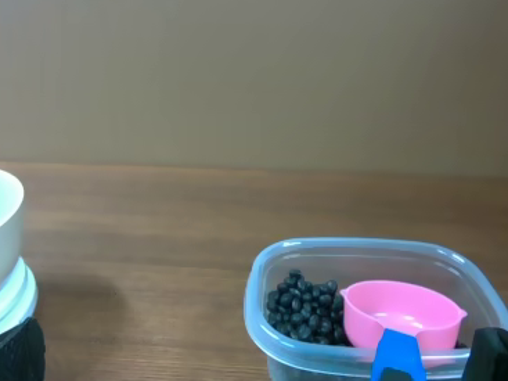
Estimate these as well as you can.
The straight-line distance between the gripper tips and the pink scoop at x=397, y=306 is 252 millimeters.
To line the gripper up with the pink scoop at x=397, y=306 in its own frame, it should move 96 millimeters right and 143 millimeters down.
